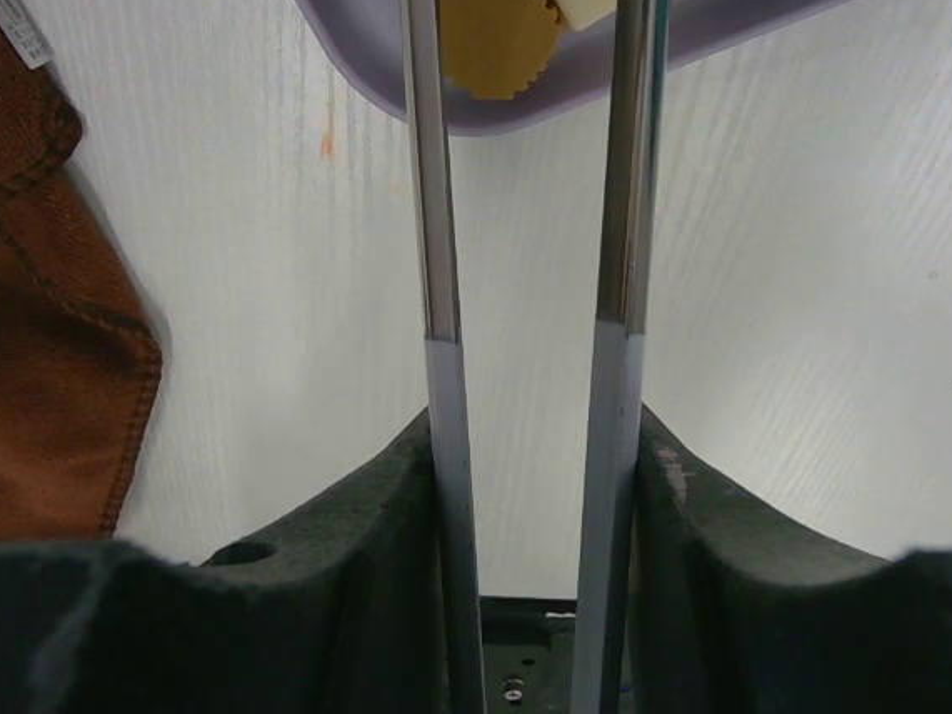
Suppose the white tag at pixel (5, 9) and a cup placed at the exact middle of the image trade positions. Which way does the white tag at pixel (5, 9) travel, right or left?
right
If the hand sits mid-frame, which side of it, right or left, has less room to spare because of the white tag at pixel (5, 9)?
left
